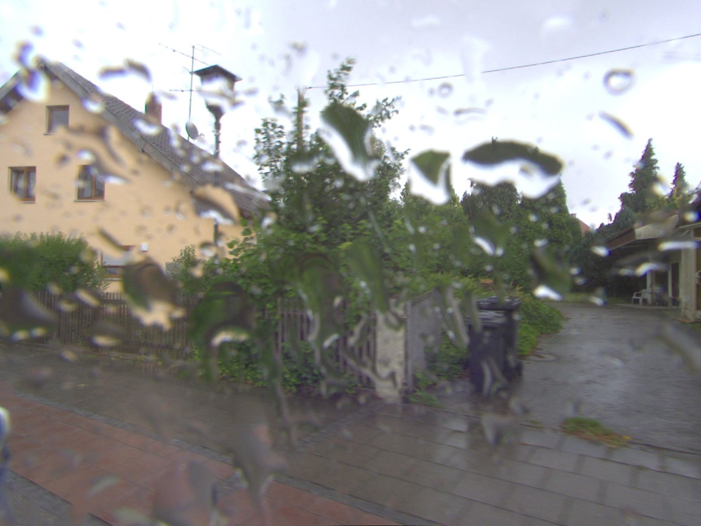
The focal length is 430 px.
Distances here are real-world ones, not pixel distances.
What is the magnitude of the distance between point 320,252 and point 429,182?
25913 mm

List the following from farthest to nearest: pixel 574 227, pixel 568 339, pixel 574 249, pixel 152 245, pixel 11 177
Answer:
pixel 574 227 → pixel 574 249 → pixel 11 177 → pixel 152 245 → pixel 568 339

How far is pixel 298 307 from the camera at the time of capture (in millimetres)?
5744

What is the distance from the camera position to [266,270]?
6.03 meters

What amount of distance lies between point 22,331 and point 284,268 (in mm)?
6398

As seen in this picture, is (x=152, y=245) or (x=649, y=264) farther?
(x=649, y=264)

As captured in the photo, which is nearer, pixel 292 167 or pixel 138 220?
pixel 292 167

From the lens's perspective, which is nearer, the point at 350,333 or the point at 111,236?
the point at 350,333

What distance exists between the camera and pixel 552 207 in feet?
121

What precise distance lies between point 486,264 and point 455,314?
35.7 ft

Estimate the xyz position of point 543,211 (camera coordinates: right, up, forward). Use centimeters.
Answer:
(1686, 435, 3662)

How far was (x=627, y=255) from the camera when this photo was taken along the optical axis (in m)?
23.5

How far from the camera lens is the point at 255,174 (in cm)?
605

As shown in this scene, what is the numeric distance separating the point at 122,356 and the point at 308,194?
14.2 feet

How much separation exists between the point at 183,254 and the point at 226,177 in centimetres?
729

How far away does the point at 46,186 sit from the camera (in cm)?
1557

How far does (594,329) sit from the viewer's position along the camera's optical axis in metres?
9.60

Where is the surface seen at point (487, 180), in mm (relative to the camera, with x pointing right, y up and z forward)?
(12869, 7364, 39608)

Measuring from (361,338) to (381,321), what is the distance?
386mm

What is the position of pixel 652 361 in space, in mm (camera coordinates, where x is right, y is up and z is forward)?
(4420, -1385, 6017)

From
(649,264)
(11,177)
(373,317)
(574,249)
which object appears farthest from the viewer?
(574,249)

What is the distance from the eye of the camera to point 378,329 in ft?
16.1

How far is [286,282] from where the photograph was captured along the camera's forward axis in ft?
20.5
